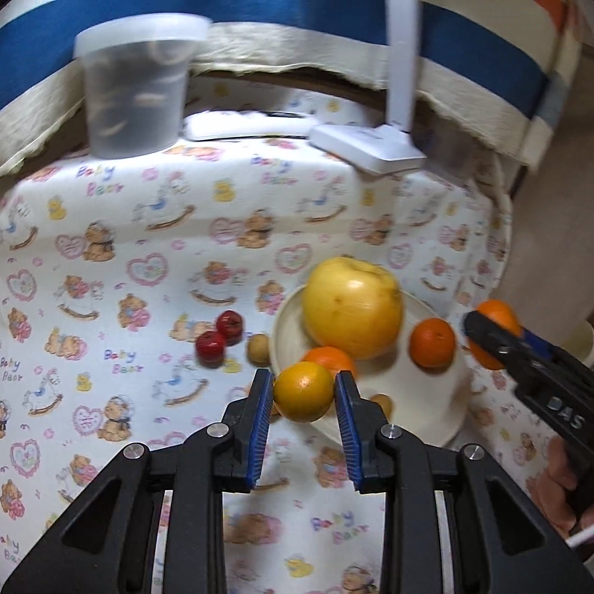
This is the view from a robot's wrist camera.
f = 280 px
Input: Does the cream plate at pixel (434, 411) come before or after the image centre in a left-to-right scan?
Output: after
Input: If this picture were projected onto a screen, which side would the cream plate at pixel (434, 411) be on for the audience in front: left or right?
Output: right
